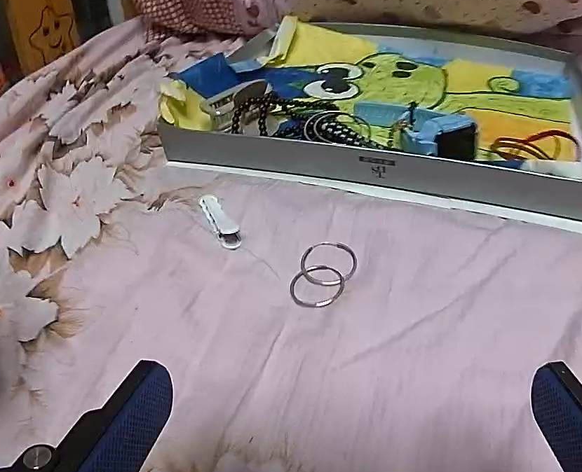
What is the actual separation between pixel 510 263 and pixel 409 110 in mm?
149

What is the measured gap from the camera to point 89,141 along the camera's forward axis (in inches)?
14.95

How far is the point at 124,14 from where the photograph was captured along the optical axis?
0.708 metres

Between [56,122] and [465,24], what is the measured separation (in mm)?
445

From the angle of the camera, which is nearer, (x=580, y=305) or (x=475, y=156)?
(x=580, y=305)

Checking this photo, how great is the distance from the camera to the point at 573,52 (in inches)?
14.81

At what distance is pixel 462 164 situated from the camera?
0.244 metres

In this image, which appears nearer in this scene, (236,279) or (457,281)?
(457,281)

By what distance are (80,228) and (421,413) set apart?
257 millimetres

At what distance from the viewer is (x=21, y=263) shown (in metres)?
0.269

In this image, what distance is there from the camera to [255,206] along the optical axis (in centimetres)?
28.2

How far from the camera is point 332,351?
19.7 cm

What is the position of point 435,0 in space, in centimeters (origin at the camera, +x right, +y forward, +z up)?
(13.9, 37.3, 24.2)

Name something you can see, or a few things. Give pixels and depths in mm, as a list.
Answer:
- white hair clip (219, 222): 271 mm
- shallow grey box (406, 174): 267 mm

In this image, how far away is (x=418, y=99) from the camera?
1.207 ft

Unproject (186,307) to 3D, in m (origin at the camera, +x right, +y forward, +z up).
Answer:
(-0.057, 0.227, -0.038)

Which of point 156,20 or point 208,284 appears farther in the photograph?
point 156,20

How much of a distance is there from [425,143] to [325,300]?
0.119 m
